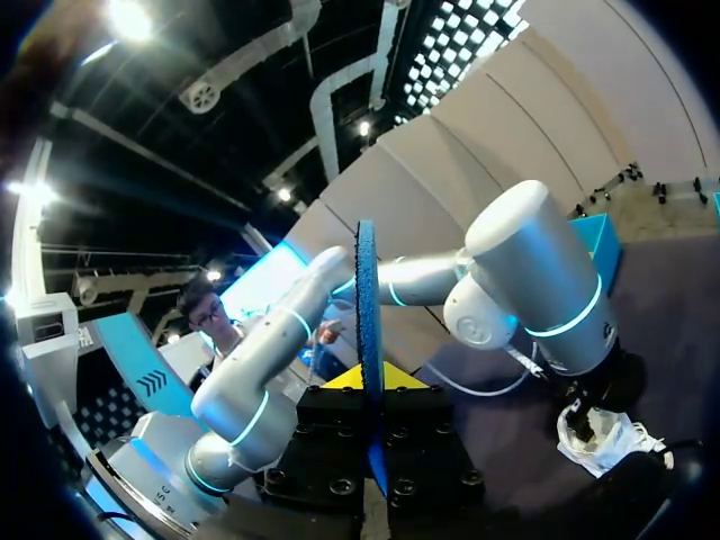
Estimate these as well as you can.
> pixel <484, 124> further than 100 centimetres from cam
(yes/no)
Yes
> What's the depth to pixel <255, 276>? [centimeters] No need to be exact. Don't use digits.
One hundred sixty-seven centimetres
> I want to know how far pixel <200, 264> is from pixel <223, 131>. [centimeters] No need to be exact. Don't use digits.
Four hundred eleven centimetres
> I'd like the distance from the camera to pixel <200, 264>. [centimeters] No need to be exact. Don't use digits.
Five hundred seventy-four centimetres
